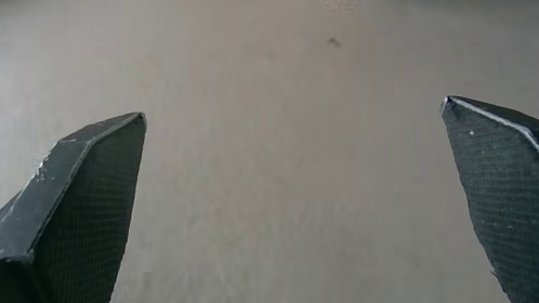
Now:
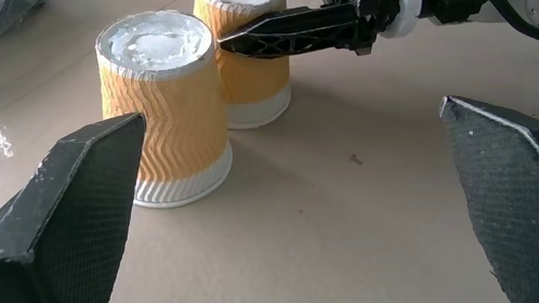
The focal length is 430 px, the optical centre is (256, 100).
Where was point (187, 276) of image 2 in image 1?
hidden
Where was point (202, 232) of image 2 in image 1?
[162, 91]
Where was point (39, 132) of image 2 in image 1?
[16, 13]
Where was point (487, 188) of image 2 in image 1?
on the gripper
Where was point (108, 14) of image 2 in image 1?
out of view
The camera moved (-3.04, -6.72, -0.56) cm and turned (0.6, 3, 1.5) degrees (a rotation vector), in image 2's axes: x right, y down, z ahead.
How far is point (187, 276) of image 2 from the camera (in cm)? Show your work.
Same point in image 1: hidden, so can't triangulate
Estimated depth ≈ 19.8 cm
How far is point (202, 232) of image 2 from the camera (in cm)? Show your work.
Same point in image 1: (162, 91)
Lens distortion: small
With the camera's turn undone = (162, 91) rotated by (-0.6, -3, -1.5) degrees = (138, 98)
Disparity in y = 98 - 232 = -134 px
Pixels from centre = 98 - 100 = -2 px
Depth = (focal length × move down - pixels from centre × move ahead) / disparity = (430 × (-6.72) - (-2) × (-0.56)) / (-134) = (-2889.6 - 1.12) / (-134) = -2890.72 / (-134) = 21.6 cm
